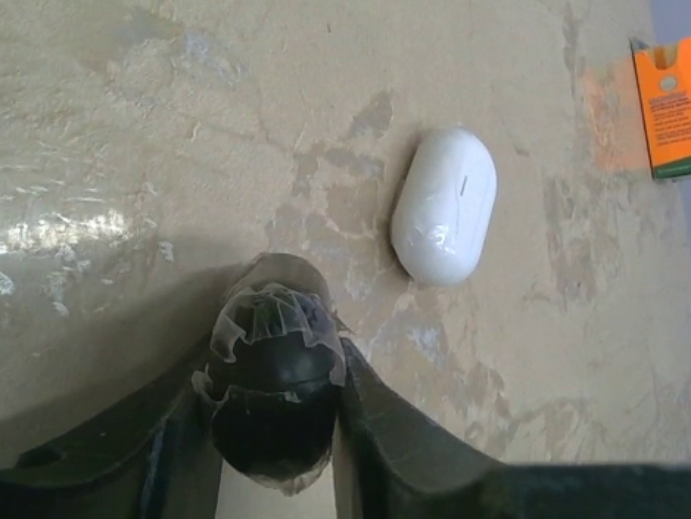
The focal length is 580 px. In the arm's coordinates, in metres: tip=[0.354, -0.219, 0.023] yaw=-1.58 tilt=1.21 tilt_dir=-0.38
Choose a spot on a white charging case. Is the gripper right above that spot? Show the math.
White charging case: pixel (448, 193)
Where the gripper would land: (241, 350)
Error right in the picture ≈ 0.073 m
Error up in the picture ≈ 0.058 m
Picture right, in the arm's axes = (cos(yaw), sin(yaw)) = (cos(-1.58), sin(-1.58)) = (-0.009, -1.000)
Picture up, in the arm's axes = (-sin(yaw), cos(yaw)) = (1.000, -0.009)
Move = error right × picture right + error up × picture up = 0.073 × (-0.009, -1.000) + 0.058 × (1.000, -0.009) = (0.057, -0.074) m
Target = tip + move = (0.354, -0.219) + (0.057, -0.074) = (0.411, -0.293) m
Distance to move = √(0.057² + (-0.074)²) = 0.093 m
Lined up (within 0.02 m)? 0.093 ≥ 0.02, so no
